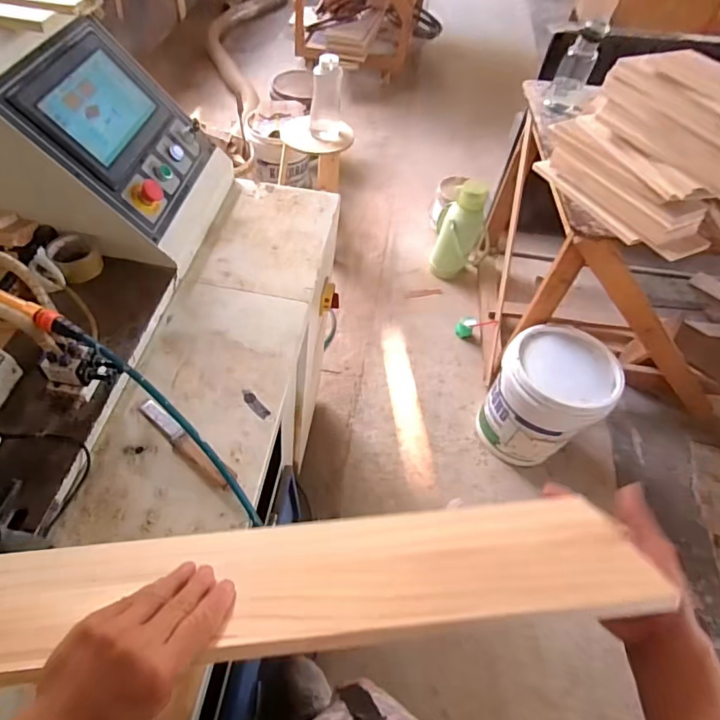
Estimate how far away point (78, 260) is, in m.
0.827
